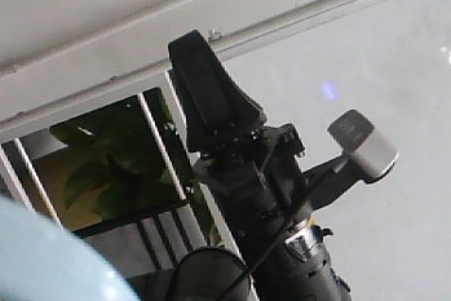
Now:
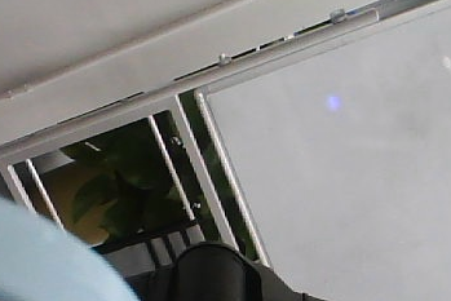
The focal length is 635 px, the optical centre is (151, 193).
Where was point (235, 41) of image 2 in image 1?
[227, 19]
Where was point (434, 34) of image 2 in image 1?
[427, 7]
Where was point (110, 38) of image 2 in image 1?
[100, 16]
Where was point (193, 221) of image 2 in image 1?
[183, 201]
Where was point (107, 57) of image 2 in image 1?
[98, 36]
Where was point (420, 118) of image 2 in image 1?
[413, 93]
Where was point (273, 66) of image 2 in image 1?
[264, 41]
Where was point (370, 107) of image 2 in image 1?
[362, 83]
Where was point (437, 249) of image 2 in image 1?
[429, 227]
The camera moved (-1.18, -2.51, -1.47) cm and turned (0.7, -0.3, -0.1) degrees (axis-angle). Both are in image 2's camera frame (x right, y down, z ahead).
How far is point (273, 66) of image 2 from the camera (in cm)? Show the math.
Match in image 1: (264, 41)
Lens distortion: small
Without the rotation = (264, 41) rotated by (-0.7, 0.3, 0.1) degrees = (267, 49)
Disparity in y = 49 - 66 = -17 px
Pixels from centre = 49 - 193 = -144 px
Depth = (focal length * move down - pixels from centre * move ahead) / disparity = (635 * (-2.51) - (-144) * (-1.47)) / (-17) = (-1593.85 - 211.68) / (-17) = -1805.53 / (-17) = 106.2 cm
